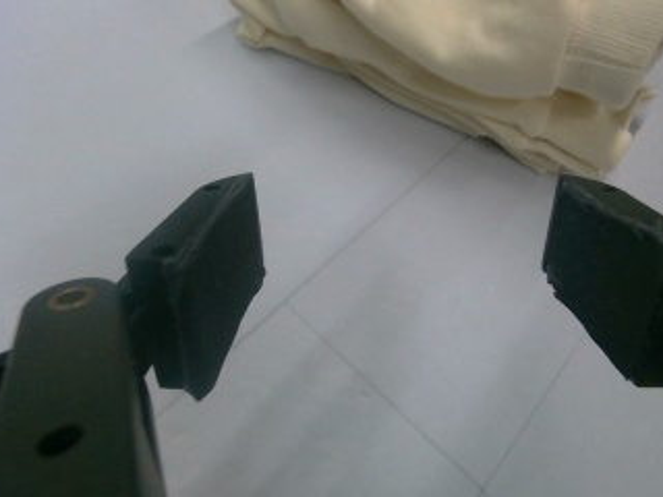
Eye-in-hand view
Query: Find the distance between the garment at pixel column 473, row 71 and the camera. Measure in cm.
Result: 17.5
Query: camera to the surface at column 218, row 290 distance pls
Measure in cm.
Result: 9.0
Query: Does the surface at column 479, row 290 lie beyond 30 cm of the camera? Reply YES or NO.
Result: NO
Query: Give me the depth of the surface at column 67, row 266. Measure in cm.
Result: 17.2
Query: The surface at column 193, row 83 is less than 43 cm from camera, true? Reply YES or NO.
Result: YES
